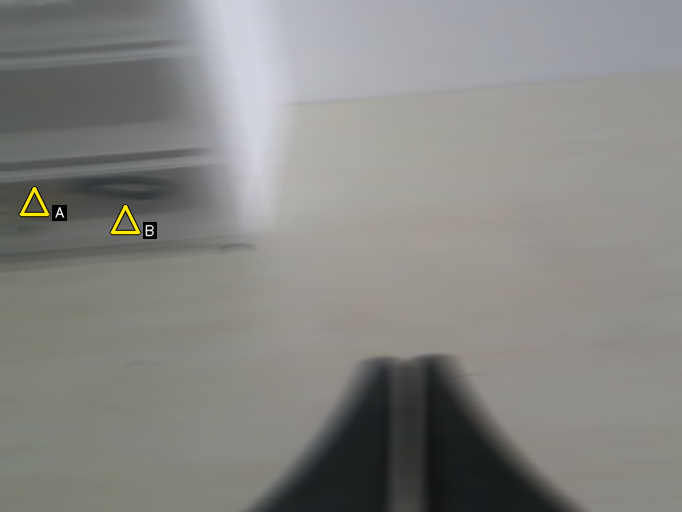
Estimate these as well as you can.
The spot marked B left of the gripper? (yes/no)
yes
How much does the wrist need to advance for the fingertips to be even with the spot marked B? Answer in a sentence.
The along-axis distance from the fingertips to the spot marked B works out to 34.1 centimeters.
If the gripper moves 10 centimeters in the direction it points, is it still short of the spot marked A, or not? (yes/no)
yes
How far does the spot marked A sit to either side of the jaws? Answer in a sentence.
Laterally, the spot marked A lies away from the gripper tips by 25.3 centimeters to the left.
